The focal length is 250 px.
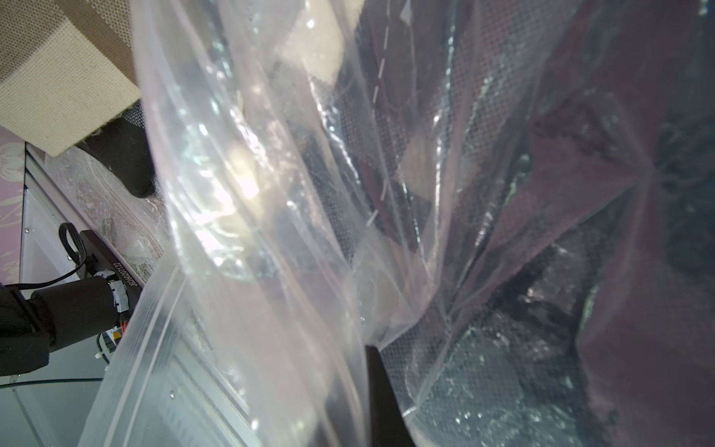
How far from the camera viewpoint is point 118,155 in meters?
0.247

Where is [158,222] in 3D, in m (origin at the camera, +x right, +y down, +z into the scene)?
(-0.208, 0.002, 0.264)

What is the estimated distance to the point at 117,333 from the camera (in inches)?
12.02

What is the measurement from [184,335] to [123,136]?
0.194 meters

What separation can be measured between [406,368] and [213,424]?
0.758 ft

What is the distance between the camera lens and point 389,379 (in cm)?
7.6

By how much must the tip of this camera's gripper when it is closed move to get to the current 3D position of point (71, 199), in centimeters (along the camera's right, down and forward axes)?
(-37.9, -7.8, 23.8)

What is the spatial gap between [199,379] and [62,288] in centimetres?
17.3

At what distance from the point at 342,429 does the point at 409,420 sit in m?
0.019

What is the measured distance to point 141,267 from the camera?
288 millimetres

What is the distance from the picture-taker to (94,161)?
0.984 ft

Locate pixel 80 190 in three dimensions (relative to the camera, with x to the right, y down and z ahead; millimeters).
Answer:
(-355, -37, 322)

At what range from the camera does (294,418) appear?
19.5 cm

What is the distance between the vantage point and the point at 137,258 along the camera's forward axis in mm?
288

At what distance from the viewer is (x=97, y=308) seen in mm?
281

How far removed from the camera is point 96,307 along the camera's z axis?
0.280 m

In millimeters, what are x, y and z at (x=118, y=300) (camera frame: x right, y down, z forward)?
(-277, 86, 292)

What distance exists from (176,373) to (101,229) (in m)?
0.194

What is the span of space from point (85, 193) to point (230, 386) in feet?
0.966
